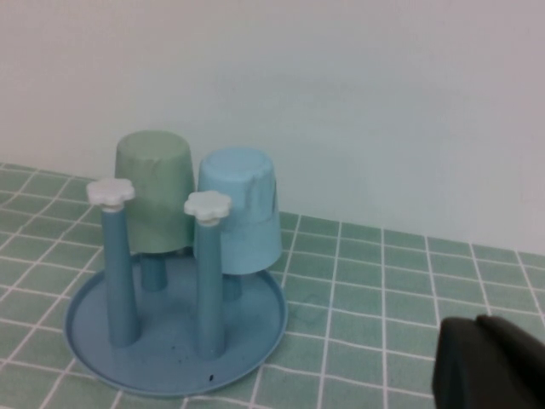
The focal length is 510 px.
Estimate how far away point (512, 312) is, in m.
0.401
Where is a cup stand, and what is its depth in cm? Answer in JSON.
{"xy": [170, 358], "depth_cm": 33.8}
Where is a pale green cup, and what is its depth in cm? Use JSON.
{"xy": [154, 187], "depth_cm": 33.4}
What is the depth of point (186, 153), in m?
0.342
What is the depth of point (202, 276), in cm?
31.7
